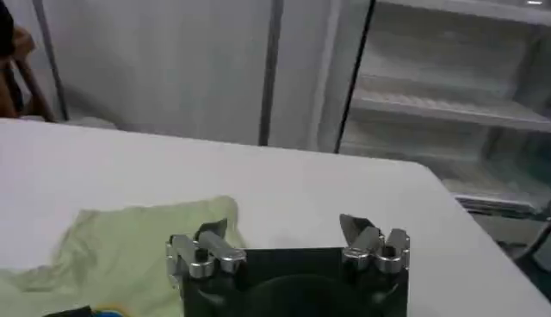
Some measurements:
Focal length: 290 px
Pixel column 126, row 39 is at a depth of 156cm.
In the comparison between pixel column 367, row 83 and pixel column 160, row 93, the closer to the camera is pixel column 367, row 83.
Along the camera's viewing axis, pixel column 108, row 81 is 167cm out.
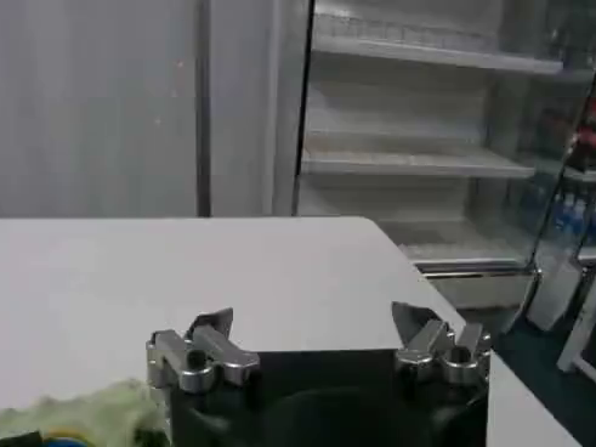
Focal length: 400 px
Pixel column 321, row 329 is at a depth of 43cm.
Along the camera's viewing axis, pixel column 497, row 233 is 169cm out.
